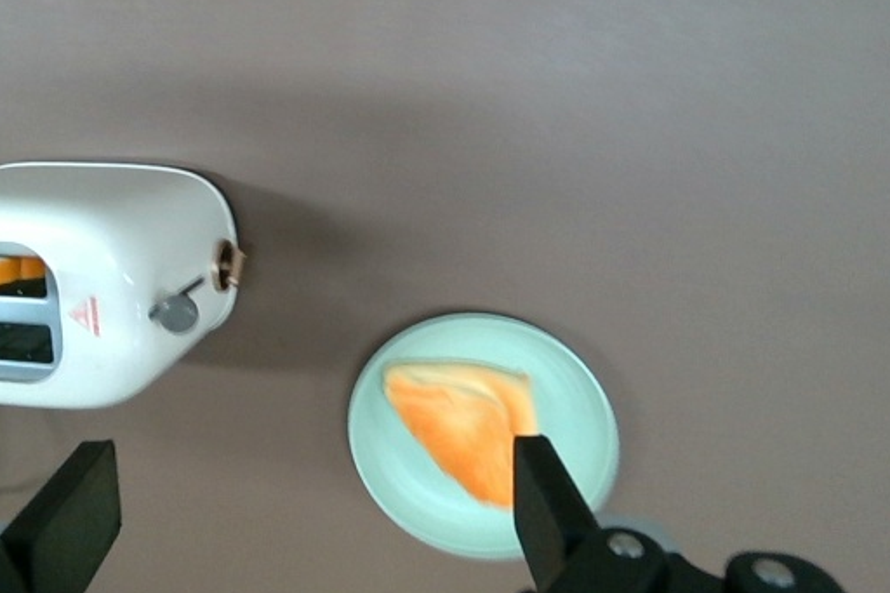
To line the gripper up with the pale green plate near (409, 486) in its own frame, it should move 45 mm right and 226 mm down.
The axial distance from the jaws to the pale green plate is 362 mm.
